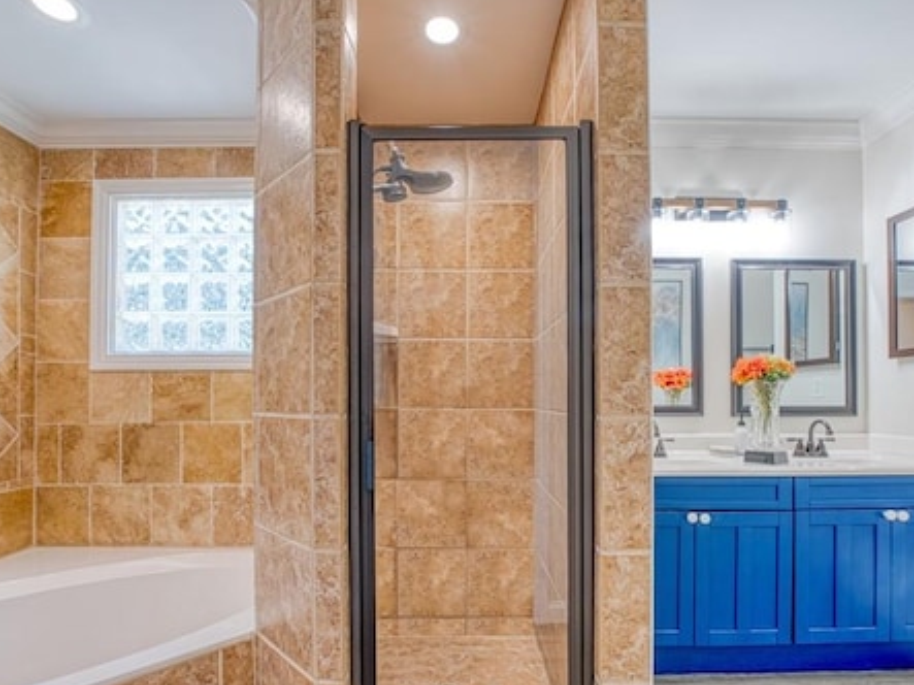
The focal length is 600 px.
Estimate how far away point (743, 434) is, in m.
2.920
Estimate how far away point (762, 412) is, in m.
2.725
